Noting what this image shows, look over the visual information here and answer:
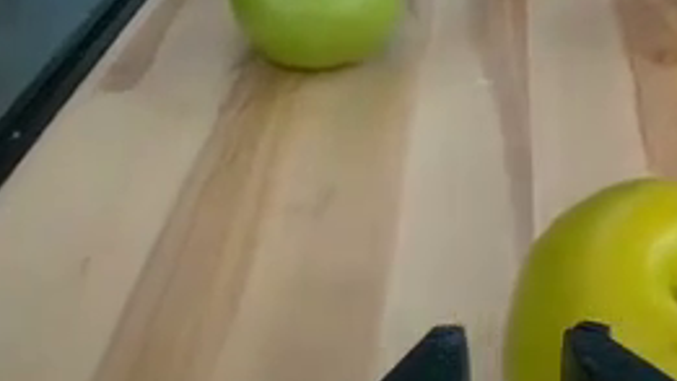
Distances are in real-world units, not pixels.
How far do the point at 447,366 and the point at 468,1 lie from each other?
349 millimetres

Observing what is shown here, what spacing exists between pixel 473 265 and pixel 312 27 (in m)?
0.130

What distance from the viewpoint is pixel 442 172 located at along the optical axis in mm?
302

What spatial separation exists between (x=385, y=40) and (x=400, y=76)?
0.017m

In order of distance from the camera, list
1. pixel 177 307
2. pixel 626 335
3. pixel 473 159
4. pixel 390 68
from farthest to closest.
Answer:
pixel 390 68
pixel 473 159
pixel 177 307
pixel 626 335

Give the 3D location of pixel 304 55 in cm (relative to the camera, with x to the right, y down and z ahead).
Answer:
(-1.2, -5.4, 35.1)

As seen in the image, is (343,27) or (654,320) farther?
(343,27)

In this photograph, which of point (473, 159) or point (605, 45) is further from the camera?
point (605, 45)

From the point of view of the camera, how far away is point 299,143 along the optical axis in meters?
0.321

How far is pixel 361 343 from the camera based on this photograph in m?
0.237

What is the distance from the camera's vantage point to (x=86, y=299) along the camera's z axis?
0.259m

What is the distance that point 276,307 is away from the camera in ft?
0.824

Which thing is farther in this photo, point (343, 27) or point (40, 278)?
point (343, 27)

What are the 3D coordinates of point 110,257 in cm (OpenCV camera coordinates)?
(-7.0, 2.1, 27.3)

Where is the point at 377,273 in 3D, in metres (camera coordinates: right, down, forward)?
(0.013, 0.026, 0.260)

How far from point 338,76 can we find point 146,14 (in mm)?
108

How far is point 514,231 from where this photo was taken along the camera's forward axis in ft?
0.895

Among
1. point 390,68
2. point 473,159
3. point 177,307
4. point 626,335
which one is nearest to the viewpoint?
point 626,335

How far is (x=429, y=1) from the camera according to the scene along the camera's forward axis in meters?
0.416

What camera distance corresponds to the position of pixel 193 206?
0.960 feet

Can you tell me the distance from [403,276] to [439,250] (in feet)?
0.054

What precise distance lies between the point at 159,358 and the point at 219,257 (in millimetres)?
43

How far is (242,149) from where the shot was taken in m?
0.319
